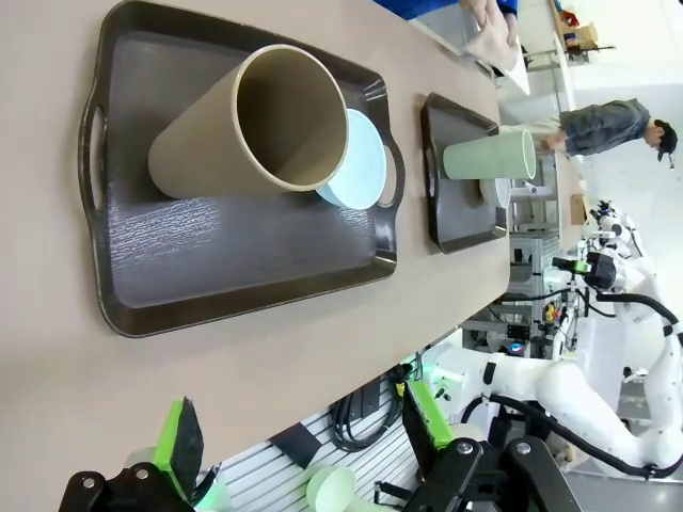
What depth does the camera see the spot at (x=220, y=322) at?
Close to 0.363 meters.
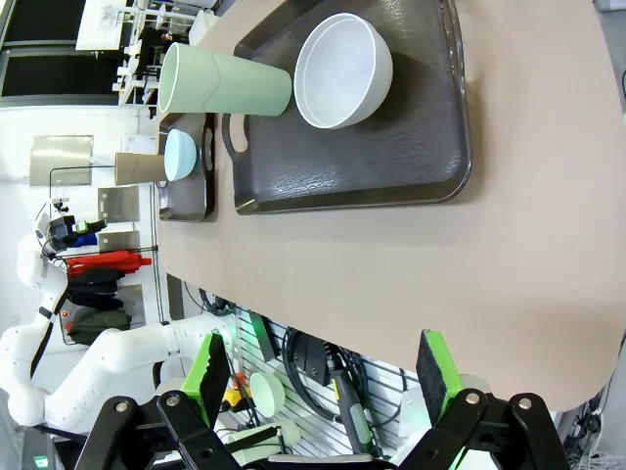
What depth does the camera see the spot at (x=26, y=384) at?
Close to 0.674 meters.
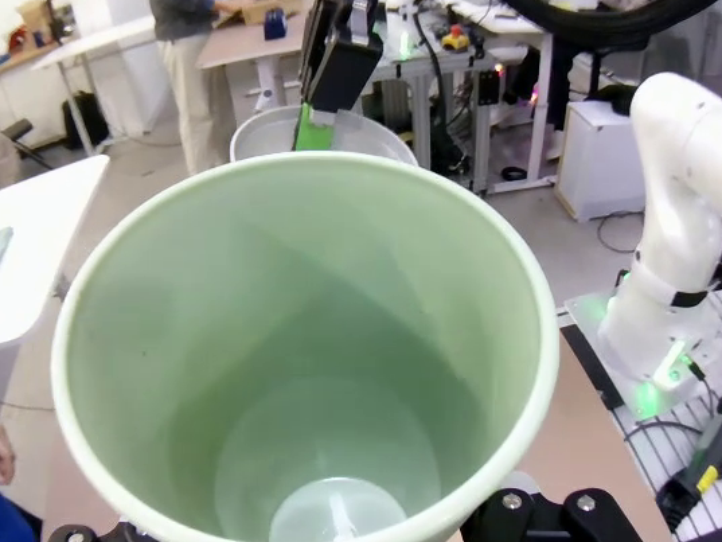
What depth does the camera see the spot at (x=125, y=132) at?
Close to 3.206 meters.
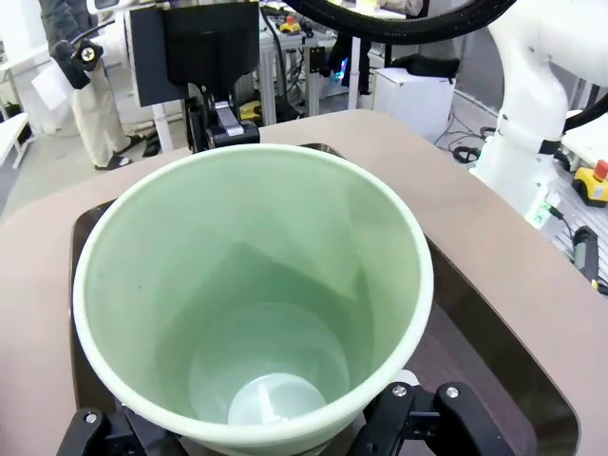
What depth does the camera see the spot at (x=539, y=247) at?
Close to 0.299 meters.
